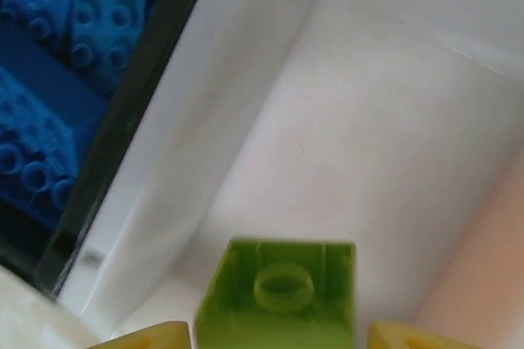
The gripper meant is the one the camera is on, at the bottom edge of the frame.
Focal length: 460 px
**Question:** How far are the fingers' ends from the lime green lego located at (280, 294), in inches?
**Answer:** 0.5 in.

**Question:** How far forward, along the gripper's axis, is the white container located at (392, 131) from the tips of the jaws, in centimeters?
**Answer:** 10.7 cm.

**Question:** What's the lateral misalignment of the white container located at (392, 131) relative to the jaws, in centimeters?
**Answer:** Right by 4.7 cm.

